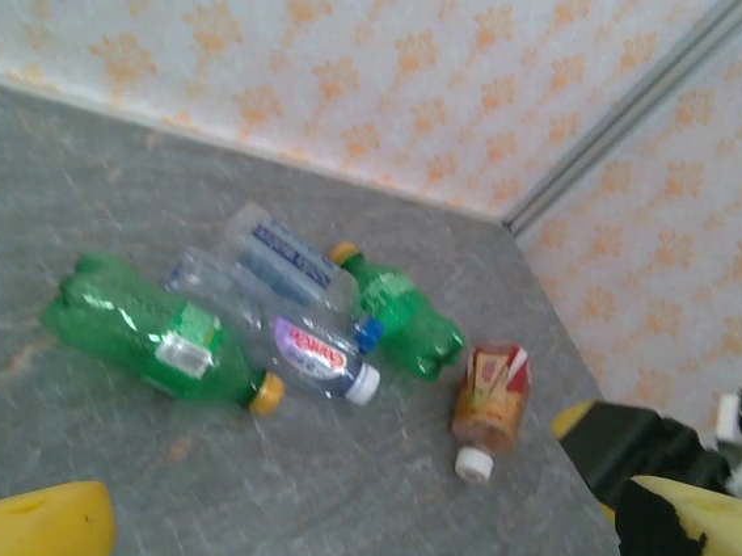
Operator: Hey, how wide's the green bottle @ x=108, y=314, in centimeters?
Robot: 5.8 cm.
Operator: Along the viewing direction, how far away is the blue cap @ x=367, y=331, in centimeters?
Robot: 44.6 cm.
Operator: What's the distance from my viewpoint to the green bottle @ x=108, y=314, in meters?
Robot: 0.311 m.
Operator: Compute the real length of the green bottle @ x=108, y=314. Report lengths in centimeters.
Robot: 15.7 cm.
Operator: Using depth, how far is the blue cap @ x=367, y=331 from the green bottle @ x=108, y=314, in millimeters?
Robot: 210 mm.
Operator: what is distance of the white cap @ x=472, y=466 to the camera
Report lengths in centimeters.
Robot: 44.0 cm.
